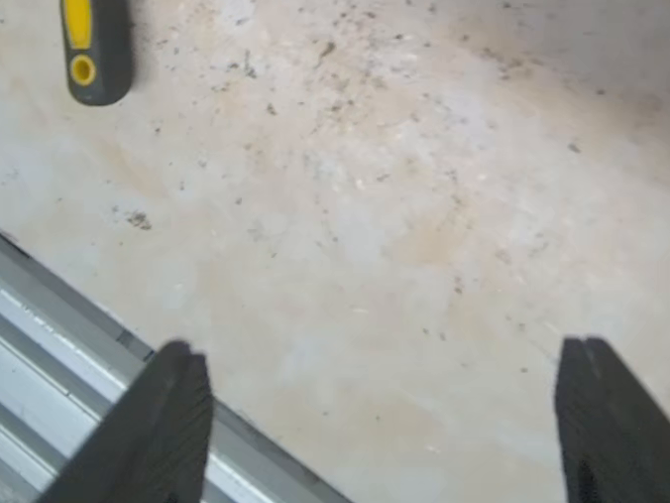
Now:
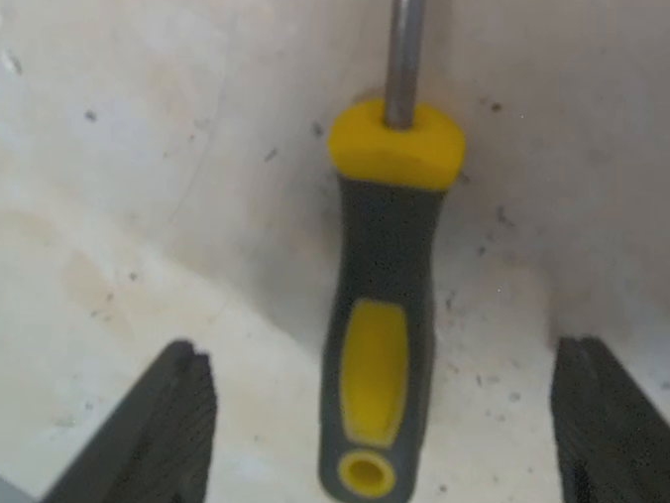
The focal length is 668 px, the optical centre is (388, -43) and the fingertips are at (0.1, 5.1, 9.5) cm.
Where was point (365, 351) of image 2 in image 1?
out of view
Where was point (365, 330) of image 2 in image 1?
out of view
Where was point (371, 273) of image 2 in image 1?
out of view
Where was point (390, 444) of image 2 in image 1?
[90, 46]
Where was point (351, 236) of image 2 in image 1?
out of view
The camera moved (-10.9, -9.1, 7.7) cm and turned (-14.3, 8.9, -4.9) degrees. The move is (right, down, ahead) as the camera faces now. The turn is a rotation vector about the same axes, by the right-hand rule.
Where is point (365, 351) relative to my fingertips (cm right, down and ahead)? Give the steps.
Match in image 1: out of view, so can't triangulate
Depth ~ 8.8 cm
Right of the camera ~ -0.3 cm
Down from the camera ~ 4.8 cm
From the fingertips = (right, down, depth) - fingertips = (-0.3, 4.8, 8.8) - (0.1, 5.1, 9.5) = (-0.4, -0.3, -0.7) cm
Would closing now pinch that exact spot? yes
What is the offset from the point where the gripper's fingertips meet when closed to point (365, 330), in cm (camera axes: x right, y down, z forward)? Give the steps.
Match in image 1: out of view, so can't triangulate
Depth ~ 8.8 cm
Right of the camera ~ -0.3 cm
Down from the camera ~ 4.6 cm
From the fingertips = (right, down, depth) - fingertips = (-0.3, 4.6, 8.8) - (0.1, 5.1, 9.5) = (-0.4, -0.5, -0.7) cm
Would closing now pinch that exact spot? yes
